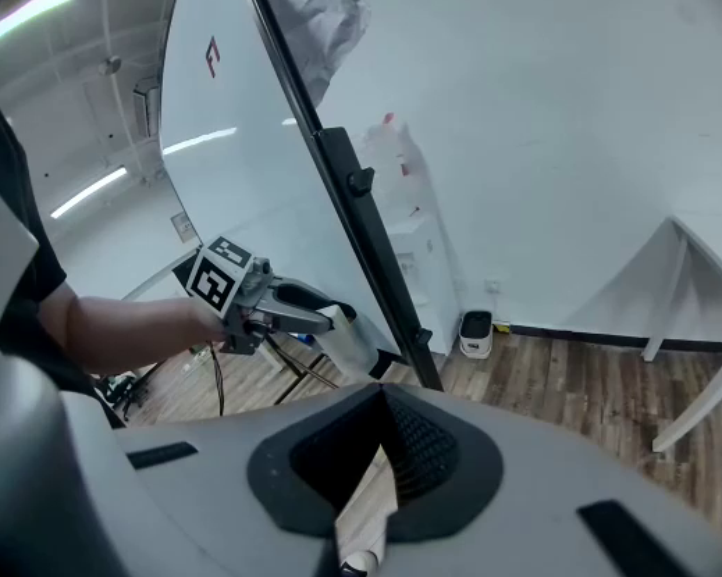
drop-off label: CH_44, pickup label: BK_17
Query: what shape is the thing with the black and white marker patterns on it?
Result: like a cube
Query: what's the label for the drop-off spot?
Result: the drop-off label is CH_44.
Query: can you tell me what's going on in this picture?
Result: a person's arm reaches in from the left with a gripper next to a big whiteboard, in a room with white walls and a wood-look floor.
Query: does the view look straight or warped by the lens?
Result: warped, like a wide fisheye lens
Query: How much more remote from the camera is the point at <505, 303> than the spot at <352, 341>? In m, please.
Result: 0.750 m
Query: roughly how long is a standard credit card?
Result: a standard credit card is about 8.6 cm long.
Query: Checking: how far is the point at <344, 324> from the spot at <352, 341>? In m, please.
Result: 0.033 m
